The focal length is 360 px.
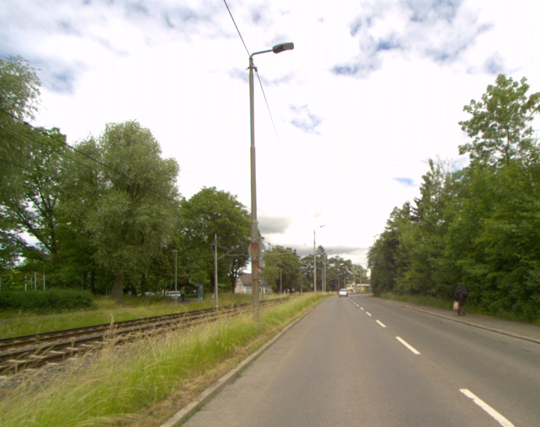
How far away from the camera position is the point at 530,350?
806cm

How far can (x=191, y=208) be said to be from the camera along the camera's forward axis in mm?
56675

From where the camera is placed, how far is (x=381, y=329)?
13.0m

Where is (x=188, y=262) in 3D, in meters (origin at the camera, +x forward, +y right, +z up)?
(50.59, -10.29, -6.65)

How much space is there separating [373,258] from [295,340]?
6153cm

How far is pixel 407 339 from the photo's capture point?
410 inches

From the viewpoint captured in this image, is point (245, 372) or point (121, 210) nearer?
point (245, 372)

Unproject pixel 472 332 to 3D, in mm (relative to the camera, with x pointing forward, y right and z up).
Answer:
(11869, 7472, -4240)

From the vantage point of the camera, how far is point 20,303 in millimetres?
26477

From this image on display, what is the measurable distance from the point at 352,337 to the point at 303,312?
11.2 meters

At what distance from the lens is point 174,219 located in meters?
42.2

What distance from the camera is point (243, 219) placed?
184 feet

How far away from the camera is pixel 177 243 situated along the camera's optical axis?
158 feet

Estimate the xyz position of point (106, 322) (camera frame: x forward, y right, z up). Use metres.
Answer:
(23.64, -9.79, -6.75)

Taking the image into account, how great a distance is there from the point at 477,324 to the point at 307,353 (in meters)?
8.97

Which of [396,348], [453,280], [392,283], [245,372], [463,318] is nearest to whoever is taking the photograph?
[245,372]

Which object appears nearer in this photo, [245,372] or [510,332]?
[245,372]

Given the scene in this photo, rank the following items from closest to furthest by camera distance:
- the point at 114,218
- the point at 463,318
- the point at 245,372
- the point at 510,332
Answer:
the point at 245,372
the point at 510,332
the point at 463,318
the point at 114,218

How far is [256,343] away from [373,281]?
2422 inches

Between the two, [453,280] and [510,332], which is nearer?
[510,332]

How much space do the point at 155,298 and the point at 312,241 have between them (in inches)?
851

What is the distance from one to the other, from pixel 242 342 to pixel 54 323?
55.7ft

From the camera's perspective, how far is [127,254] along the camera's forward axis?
120ft
